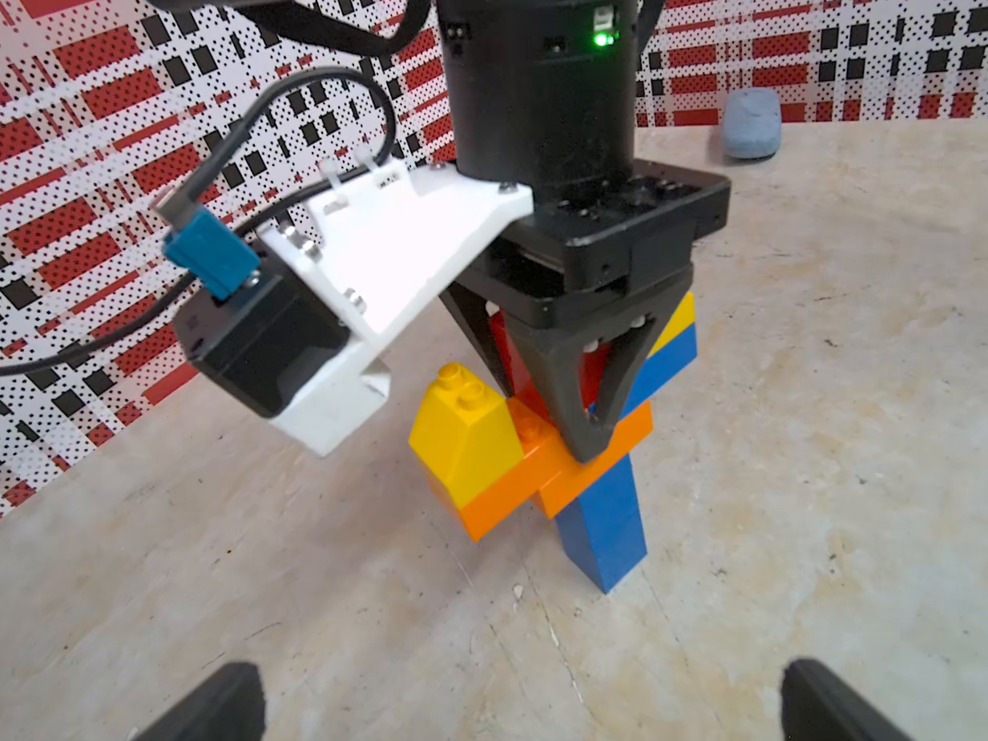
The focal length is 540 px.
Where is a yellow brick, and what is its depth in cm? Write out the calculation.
Position in the image: (467, 446)
Edges: (428, 388), (500, 477)
Apparent size = sqrt((500 - 428)^2 + (477 - 388)^2) = 114 px
True size ≈ 4.0 cm
Depth = focal length * true size / apparent size = 540 * 4.0 / 114 = 18.9 cm
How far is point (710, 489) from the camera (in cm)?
30.7
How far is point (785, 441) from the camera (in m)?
0.316
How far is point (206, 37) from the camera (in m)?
0.552
